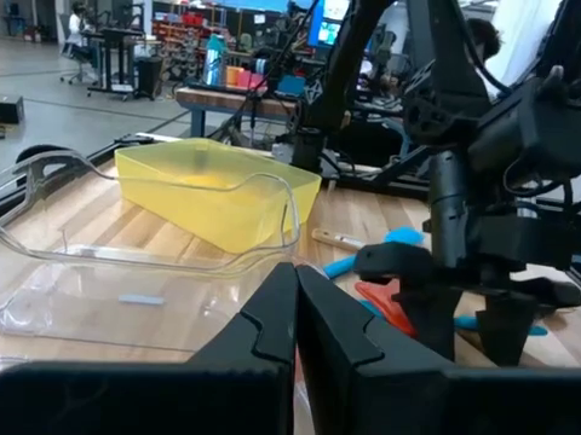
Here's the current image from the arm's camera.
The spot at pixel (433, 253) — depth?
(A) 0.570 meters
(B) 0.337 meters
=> B
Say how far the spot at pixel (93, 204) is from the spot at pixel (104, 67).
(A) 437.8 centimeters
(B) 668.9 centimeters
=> A
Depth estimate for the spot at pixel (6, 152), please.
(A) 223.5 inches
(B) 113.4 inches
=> B
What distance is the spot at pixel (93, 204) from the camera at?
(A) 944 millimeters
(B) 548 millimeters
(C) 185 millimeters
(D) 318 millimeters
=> B
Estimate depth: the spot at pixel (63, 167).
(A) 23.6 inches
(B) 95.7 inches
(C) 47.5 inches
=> A
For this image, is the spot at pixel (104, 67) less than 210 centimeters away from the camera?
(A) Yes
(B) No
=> B
